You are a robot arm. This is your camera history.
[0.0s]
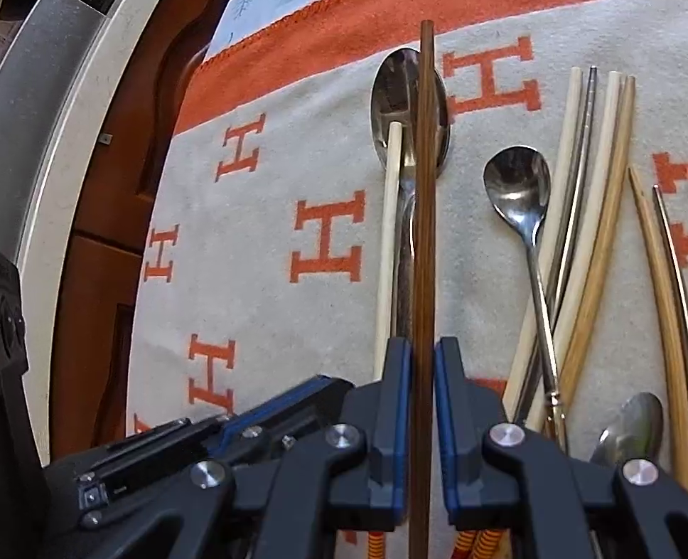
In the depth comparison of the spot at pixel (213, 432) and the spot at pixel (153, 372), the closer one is the spot at pixel (213, 432).
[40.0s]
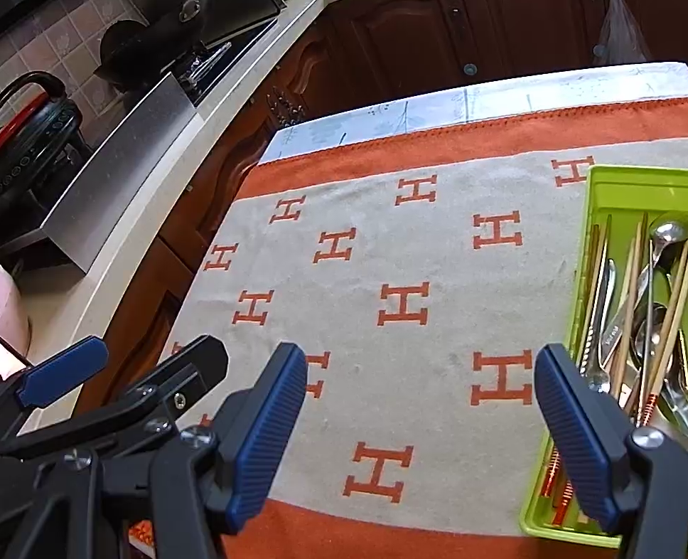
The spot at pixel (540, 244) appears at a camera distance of 358 millimetres.
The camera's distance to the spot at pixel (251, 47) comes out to 833 millimetres.
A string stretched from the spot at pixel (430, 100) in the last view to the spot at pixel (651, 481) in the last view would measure 608 millimetres.
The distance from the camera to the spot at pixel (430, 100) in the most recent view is 585 millimetres.
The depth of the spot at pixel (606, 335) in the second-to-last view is 127 millimetres.
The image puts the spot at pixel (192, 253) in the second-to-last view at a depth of 290 millimetres.
